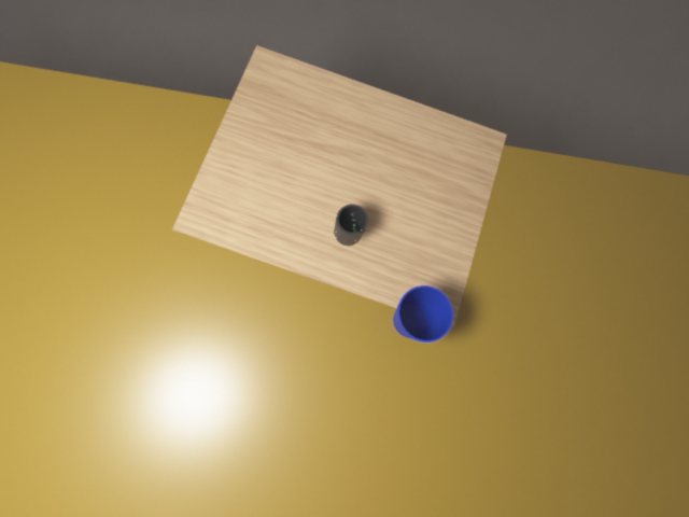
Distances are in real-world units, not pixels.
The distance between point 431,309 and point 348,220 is 0.21 meters.
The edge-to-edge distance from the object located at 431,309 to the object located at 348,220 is 0.12 meters.
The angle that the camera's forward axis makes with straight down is 14°.
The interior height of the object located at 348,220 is 0.06 meters.
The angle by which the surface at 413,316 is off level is 0°.
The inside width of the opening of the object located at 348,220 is 0.04 meters.
